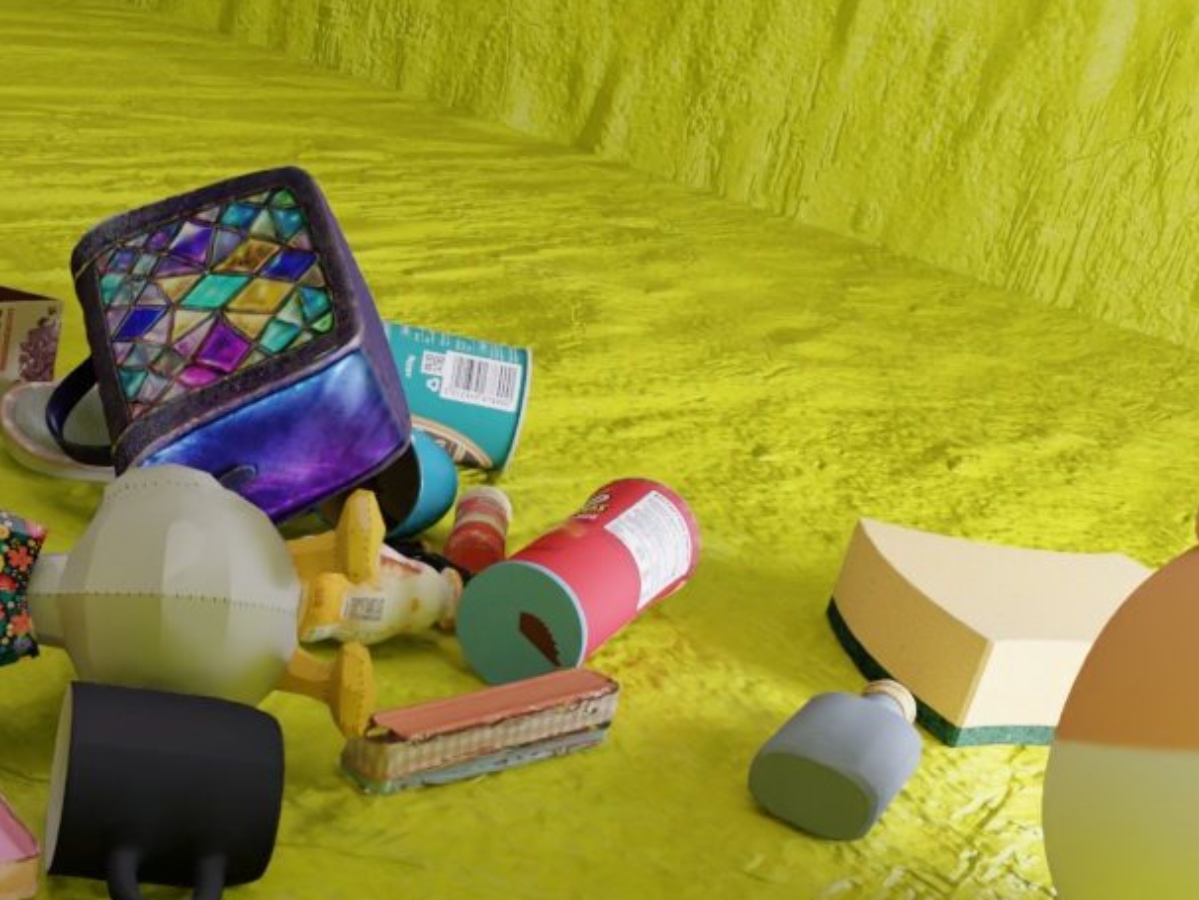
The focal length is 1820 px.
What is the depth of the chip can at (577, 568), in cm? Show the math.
Edge pixels: (468, 663), (690, 508)
Physical span across the view ~ 17.0 cm
Apparent span = sqrt((690 - 468)**2 + (663 - 508)**2) = 271 px
Depth = focal length * physical span / apparent span = 1820 * 17.0 / 271 = 114.2 cm
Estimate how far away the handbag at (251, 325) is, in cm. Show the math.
Edge pixels: (47, 410), (408, 410)
Physical span across the view ~ 23.1 cm
Apparent span = 408 - 47 = 361 px
Depth = focal length * physical span / apparent span = 1820 * 23.1 / 361 = 116.5 cm
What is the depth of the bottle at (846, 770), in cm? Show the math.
Edge pixels: (751, 761), (919, 760)
Physical span across the view ~ 9.7 cm
Apparent span = sqrt((919 - 751)**2 + (761 - 760)**2) = 168 px
Depth = focal length * physical span / apparent span = 1820 * 9.7 / 168 = 105.1 cm
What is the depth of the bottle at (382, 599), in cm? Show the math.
Edge pixels: (308, 595), (459, 598)
Physical span across the view ~ 9.0 cm
Apparent span = sqrt((459 - 308)**2 + (598 - 595)**2) = 151 px
Depth = focal length * physical span / apparent span = 1820 * 9.0 / 151 = 108.5 cm
